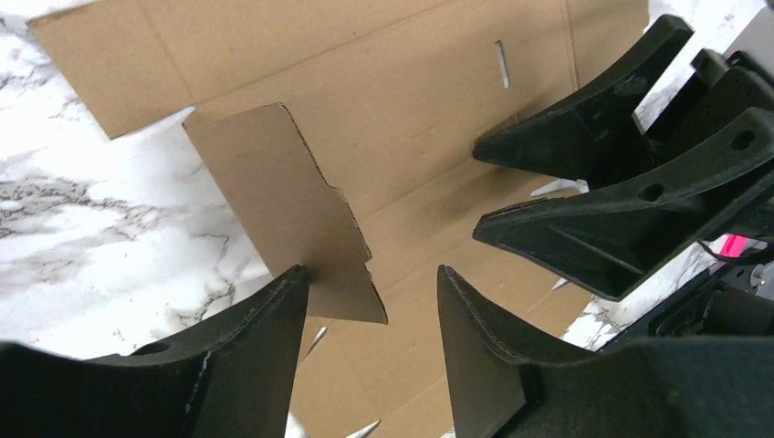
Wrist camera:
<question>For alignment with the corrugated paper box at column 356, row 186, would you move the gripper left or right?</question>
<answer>Left</answer>
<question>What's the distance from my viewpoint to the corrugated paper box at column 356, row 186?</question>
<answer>8.9 inches</answer>
